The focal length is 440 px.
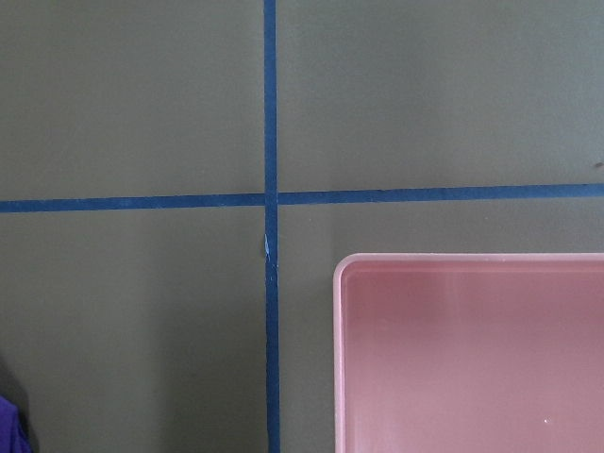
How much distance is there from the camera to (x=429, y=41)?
36.1 centimetres

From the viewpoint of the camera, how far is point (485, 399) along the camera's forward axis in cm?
33.3

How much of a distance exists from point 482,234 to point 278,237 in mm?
162

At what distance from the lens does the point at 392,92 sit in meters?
0.36

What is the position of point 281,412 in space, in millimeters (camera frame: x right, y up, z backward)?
(-17, -148, -343)

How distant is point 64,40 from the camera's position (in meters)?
0.38

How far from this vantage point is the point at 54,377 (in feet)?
1.16

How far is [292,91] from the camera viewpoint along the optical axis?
364mm

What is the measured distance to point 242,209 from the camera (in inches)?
14.10

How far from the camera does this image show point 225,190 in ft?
1.18

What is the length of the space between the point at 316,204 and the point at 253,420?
0.585 ft

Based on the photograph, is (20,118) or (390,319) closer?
(390,319)

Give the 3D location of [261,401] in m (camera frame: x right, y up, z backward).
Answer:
(-0.033, -0.139, -0.344)

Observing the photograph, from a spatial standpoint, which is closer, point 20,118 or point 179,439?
point 179,439

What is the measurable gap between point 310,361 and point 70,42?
0.34 meters

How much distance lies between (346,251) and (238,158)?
0.12 metres

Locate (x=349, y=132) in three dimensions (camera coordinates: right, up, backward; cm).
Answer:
(3.8, 7.6, -35.9)

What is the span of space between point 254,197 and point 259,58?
0.12m

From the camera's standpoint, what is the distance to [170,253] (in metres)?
0.36

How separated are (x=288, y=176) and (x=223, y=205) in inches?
2.30

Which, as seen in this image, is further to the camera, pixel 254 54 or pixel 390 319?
pixel 254 54
